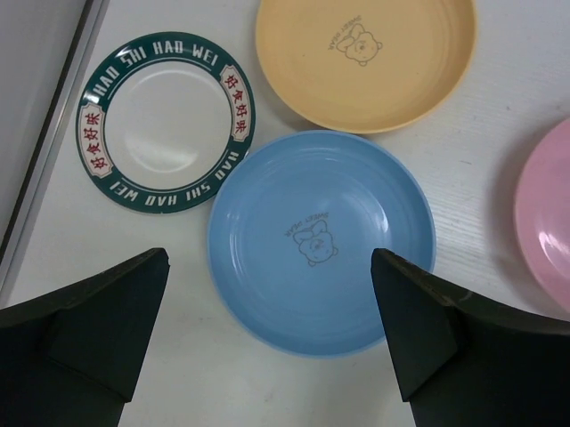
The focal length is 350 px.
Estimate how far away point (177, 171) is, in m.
0.337
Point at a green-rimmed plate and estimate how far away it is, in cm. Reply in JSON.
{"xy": [166, 108], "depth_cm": 34.4}
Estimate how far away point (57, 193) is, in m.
0.349
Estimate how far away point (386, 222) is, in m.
0.320
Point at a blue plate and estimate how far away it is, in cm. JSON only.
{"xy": [304, 213], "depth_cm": 32.6}
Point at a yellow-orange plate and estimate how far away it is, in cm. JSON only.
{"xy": [359, 66], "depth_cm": 33.2}
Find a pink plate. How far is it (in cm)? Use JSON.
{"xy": [543, 191], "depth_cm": 30.7}
